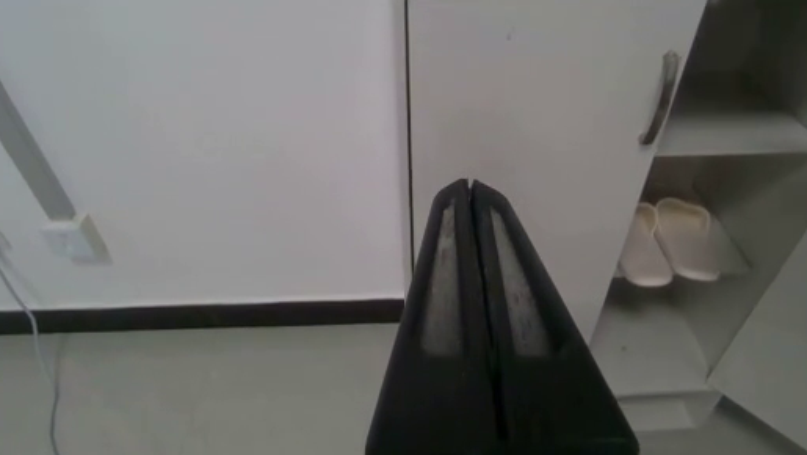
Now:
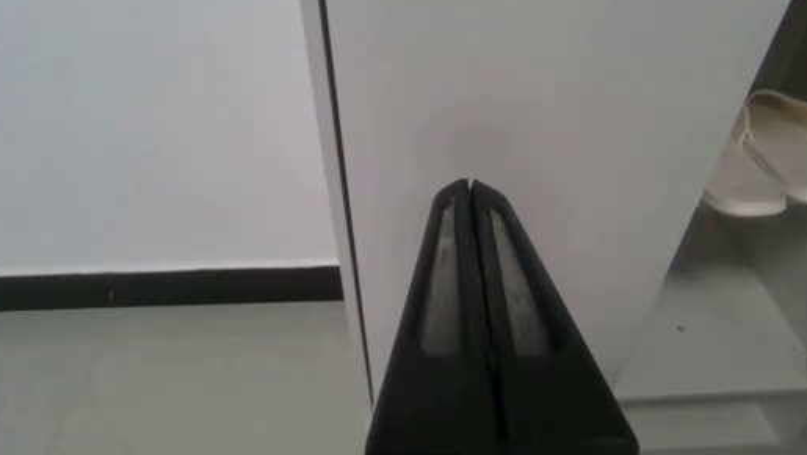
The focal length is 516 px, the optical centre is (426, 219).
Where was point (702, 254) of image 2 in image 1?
[644, 294]
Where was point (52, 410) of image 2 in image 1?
[190, 406]
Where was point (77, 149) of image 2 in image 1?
[214, 228]
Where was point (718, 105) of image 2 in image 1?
[616, 246]
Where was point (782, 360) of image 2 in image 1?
[690, 369]
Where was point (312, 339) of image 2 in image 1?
[367, 354]
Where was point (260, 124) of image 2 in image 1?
[340, 212]
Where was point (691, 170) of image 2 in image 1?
[607, 273]
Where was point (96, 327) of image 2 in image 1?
[210, 346]
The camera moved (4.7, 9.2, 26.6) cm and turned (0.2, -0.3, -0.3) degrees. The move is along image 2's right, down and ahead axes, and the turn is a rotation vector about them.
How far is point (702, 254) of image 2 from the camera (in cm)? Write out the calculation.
Match in image 1: (644, 294)
Lens distortion: small
With the camera's turn undone = (644, 294) rotated by (-0.2, 0.3, 0.3) degrees = (647, 297)
Disparity in x = 647 - 702 = -55 px
Pixels from centre = 647 - 426 = 221 px
Depth = (focal length × move right - pixels from centre × move ahead) / disparity = (516 × 4.7 - 221 × 26.6) / (-55) = (2425.2 - 5878.6) / (-55) = -3453.4 / (-55) = 62.8 cm
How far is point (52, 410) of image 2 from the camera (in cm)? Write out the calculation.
Match in image 1: (190, 406)
Lens distortion: small
With the camera's turn undone = (190, 406) rotated by (-0.2, 0.3, 0.3) degrees = (192, 406)
Disparity in x = 192 - 52 = 140 px
Pixels from centre = 192 - 426 = -234 px
Depth = (focal length × move right - pixels from centre × move ahead) / disparity = (516 × 4.7 - (-234) × 26.6) / 140 = (2425.2 - (-6224.4)) / 140 = 8649.6 / 140 = 61.8 cm
